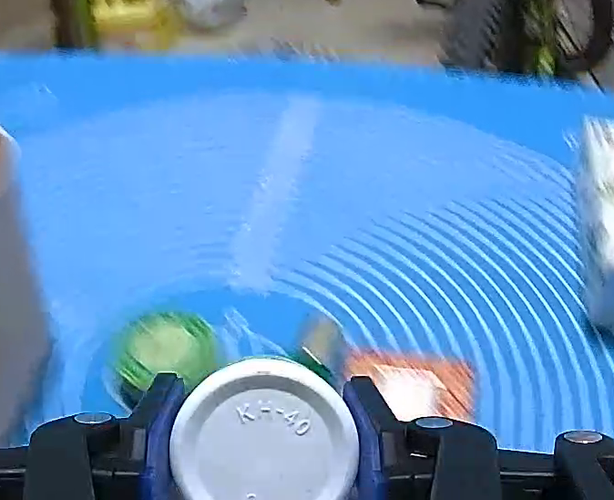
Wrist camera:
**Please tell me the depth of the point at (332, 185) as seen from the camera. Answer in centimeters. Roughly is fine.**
About 42 centimeters

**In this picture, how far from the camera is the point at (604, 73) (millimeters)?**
About 1366 millimeters

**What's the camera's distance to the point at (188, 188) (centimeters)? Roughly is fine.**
About 42 centimeters

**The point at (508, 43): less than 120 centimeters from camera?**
Yes

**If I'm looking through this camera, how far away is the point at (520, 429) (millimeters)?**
About 285 millimeters

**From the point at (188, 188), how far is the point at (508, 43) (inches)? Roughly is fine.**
About 17 inches

